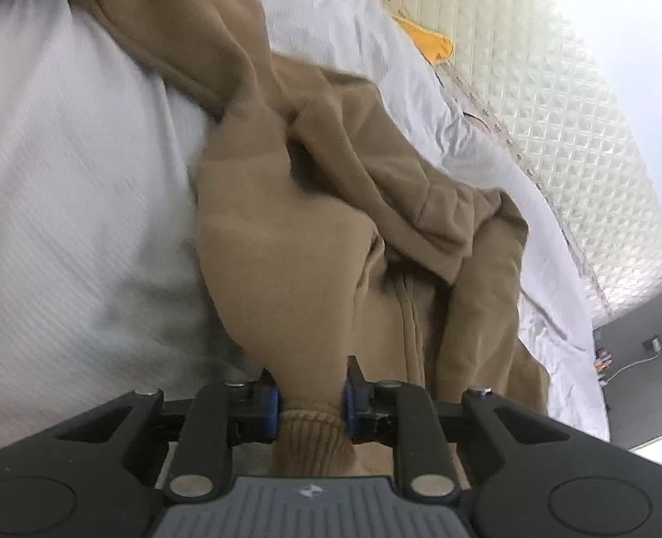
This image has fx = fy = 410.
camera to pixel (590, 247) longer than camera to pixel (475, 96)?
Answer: Yes.
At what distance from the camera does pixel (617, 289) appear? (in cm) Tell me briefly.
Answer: 132.4 cm from the camera.
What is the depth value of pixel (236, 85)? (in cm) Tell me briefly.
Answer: That's 33.9 cm.
